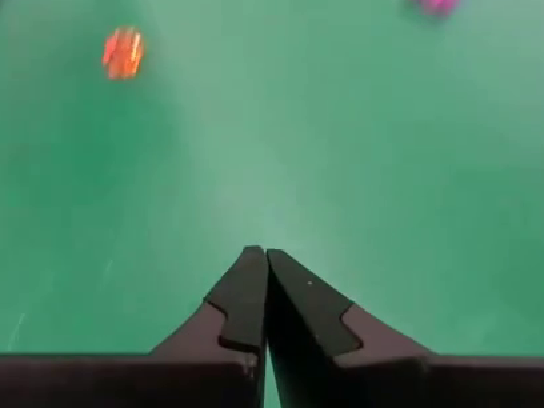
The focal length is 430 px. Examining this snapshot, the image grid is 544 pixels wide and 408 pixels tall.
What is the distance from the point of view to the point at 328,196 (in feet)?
0.774

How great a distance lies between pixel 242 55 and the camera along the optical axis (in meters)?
0.271

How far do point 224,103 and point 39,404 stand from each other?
0.765ft

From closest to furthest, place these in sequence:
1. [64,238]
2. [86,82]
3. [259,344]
[259,344], [64,238], [86,82]

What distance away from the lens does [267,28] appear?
11.10 inches

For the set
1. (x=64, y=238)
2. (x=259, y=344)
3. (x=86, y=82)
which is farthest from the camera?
(x=86, y=82)

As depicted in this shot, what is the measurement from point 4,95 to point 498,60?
1.014 feet

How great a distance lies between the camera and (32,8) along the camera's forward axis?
0.883ft

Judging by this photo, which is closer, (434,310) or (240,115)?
(434,310)

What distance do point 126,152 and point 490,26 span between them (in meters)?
0.255

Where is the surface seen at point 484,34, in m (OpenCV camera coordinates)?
(0.141, -0.114, 0.299)

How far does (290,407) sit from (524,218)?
0.209 meters

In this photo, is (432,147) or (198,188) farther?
(432,147)

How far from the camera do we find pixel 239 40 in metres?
0.275

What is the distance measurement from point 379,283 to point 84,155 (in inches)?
6.65

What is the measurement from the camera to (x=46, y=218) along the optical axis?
0.212 m

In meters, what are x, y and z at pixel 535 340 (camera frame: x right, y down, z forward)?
(0.122, 0.064, 0.216)

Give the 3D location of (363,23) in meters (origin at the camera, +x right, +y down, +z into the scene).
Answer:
(0.060, -0.121, 0.293)

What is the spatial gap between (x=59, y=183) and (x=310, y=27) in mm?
186

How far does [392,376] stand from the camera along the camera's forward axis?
1.76 inches

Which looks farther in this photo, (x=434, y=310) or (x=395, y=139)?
(x=395, y=139)

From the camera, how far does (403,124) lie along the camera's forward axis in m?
0.261

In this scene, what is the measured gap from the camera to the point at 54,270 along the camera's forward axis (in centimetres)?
20.2
